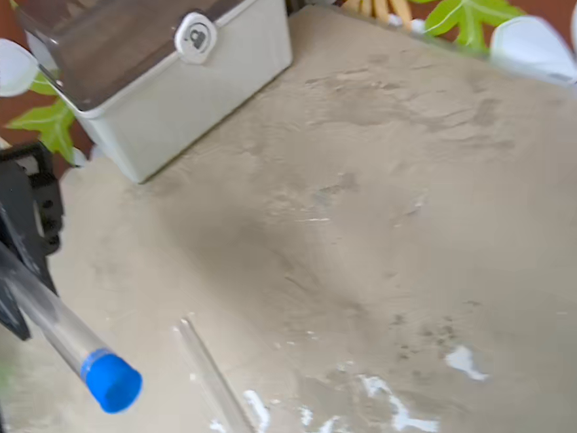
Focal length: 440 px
[request] Estimate the camera's range to pixel column 399, row 19.
[reply] Around 746 millimeters.
[request] distance from camera to pixel column 346, row 384?
[reply] It's about 390 millimeters away.
[request] Need the camera-distance difference: pixel column 209, row 259 minus pixel column 565, row 372.
[reply] Around 129 millimeters deeper.
